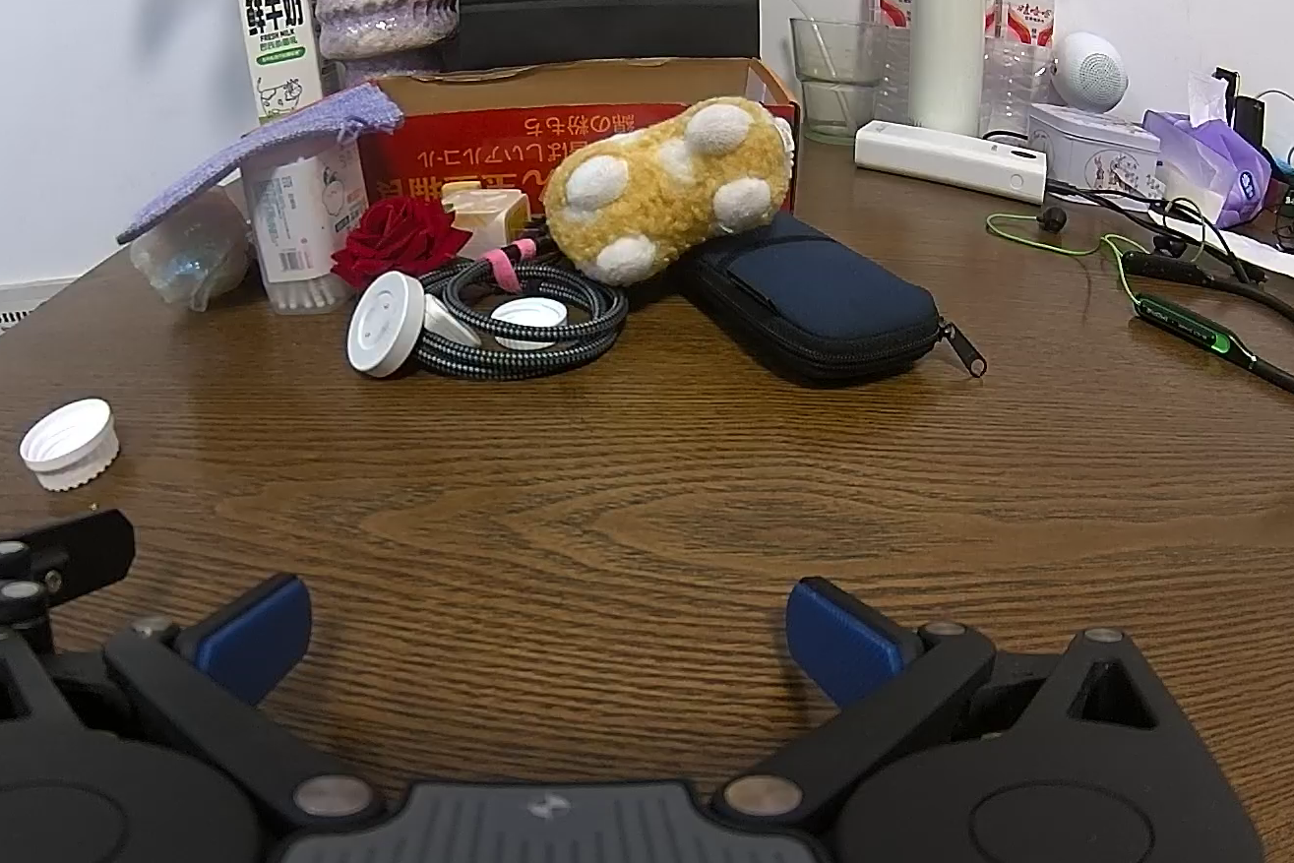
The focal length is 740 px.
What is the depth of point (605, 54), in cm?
56.5
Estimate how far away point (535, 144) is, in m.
0.382
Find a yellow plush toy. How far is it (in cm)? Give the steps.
Pixel: (629, 202)
Edge pixels: (648, 127), (694, 244)
Span in the image = √((694 - 648)² + (244 - 127)²) = 126 px
Real span ≈ 5.1 cm
Distance from the camera = focal length · real span / span in the image = 740 · 5.1 / 126 = 30.0 cm
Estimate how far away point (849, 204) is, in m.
0.429
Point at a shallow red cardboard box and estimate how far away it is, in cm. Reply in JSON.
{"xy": [492, 126], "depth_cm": 37.9}
